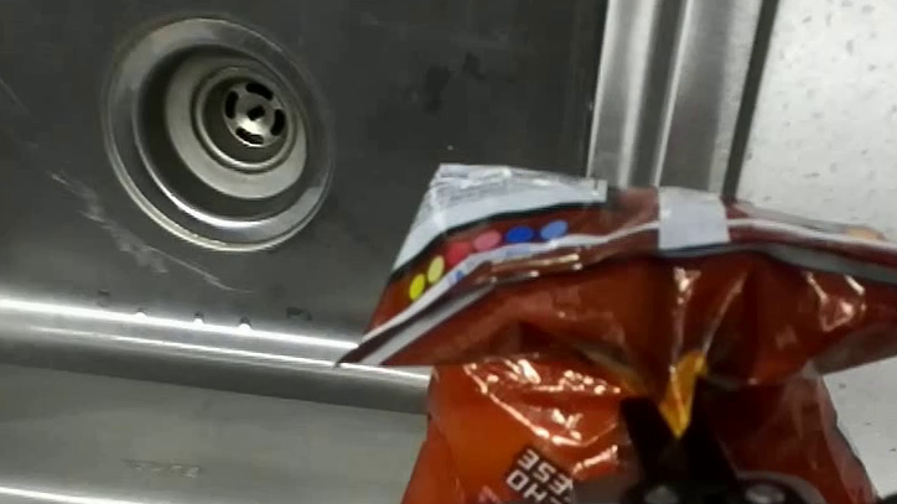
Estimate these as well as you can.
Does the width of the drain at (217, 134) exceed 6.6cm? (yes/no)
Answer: Yes
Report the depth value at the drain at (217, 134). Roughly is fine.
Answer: Close to 47cm.
